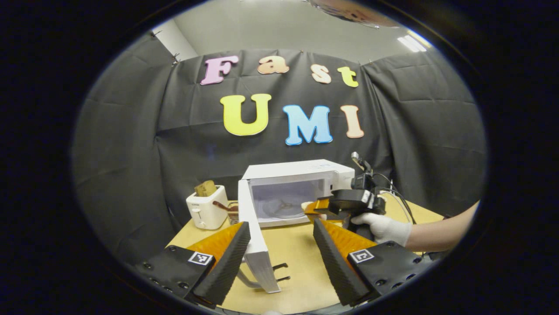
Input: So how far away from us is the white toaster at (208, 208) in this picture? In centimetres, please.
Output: 47.6 centimetres
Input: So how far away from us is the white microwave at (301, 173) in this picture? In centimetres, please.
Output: 50.7 centimetres
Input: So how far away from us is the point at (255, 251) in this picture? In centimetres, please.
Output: 13.2 centimetres
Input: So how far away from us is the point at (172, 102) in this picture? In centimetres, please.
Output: 70.3 centimetres
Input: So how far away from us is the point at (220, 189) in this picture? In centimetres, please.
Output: 62.7 centimetres
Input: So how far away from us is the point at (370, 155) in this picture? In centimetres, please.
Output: 101.1 centimetres
